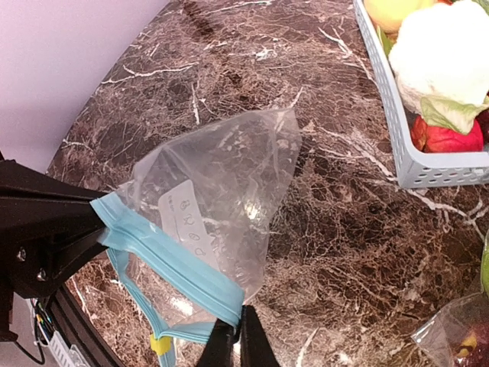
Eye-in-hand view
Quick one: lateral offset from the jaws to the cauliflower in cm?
right: 12.6 cm

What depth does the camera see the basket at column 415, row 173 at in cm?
approx. 17.6 cm

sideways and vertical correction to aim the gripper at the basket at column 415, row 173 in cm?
right: 14.1 cm; up: 1.9 cm

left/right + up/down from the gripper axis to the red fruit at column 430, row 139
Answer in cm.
right: 15.2 cm; up: 4.7 cm

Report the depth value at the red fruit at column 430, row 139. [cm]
approx. 16.6 cm

